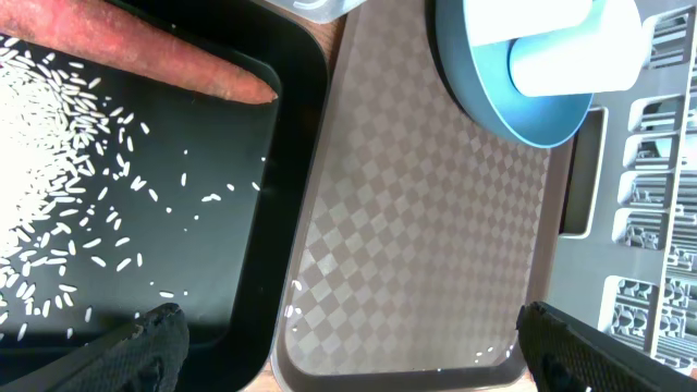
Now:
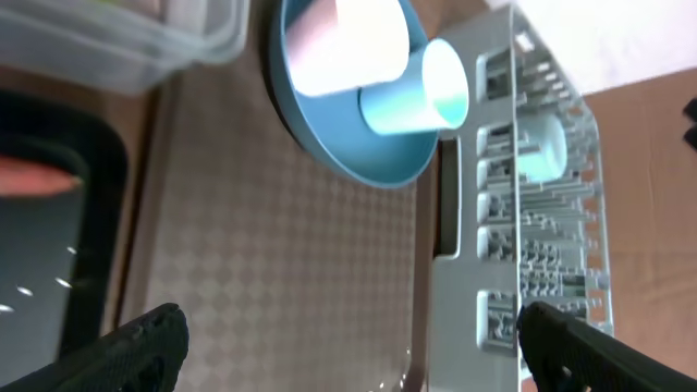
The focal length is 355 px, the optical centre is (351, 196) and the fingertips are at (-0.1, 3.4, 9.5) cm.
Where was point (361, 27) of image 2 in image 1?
out of view
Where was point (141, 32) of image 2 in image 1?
out of view
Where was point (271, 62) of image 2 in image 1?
[438, 6]
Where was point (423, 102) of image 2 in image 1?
[595, 57]
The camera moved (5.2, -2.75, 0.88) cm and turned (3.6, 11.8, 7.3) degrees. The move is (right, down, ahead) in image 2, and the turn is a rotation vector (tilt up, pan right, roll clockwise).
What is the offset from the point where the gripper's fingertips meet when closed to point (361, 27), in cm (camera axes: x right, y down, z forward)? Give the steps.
In image 1: out of view, so can't triangulate
Estimated depth ≈ 23.4 cm
Right of the camera = (x − centre x) × depth ÷ focal length = (361 − 351) × 23.4 ÷ 355 = 0.7 cm
Down from the camera = (y − centre y) × depth ÷ focal length = (27 − 196) × 23.4 ÷ 355 = -11.1 cm
From the fingertips = (right, down, depth) − fingertips = (0.7, -11.1, 23.4) − (-0.1, 3.4, 9.5) = (0.8, -14.5, 13.9) cm
Between the fingers? no
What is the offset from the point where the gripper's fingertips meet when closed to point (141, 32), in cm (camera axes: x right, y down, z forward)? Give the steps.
In image 1: out of view, so can't triangulate
Estimated depth ≈ 13.5 cm
Right of the camera ≈ -8.1 cm
Down from the camera ≈ -6.4 cm
From the fingertips = (right, down, depth) − fingertips = (-8.1, -6.4, 13.5) − (-0.1, 3.4, 9.5) = (-8.0, -9.8, 4.0) cm
Between the fingers? no
